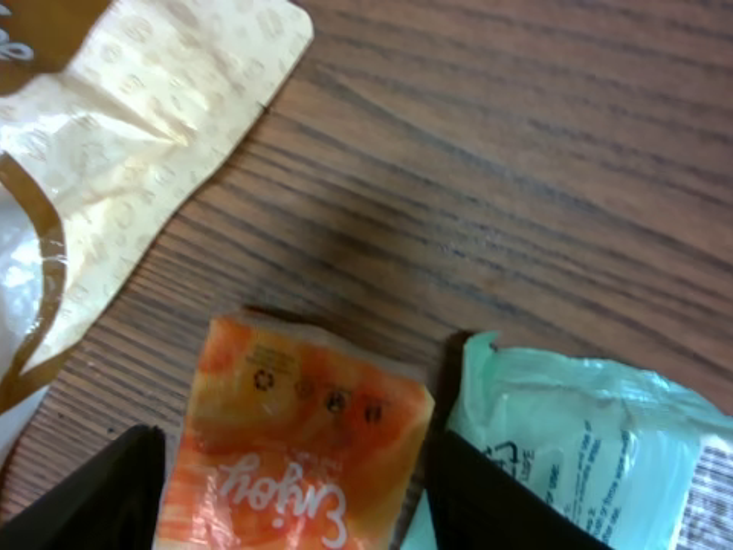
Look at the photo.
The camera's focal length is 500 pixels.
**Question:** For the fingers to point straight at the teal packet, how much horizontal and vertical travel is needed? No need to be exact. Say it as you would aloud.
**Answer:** seventy-six millimetres right; nine millimetres down

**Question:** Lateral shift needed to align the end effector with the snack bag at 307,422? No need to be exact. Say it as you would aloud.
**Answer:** two millimetres right

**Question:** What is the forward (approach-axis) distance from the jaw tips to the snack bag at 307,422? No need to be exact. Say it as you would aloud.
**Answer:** twelve millimetres

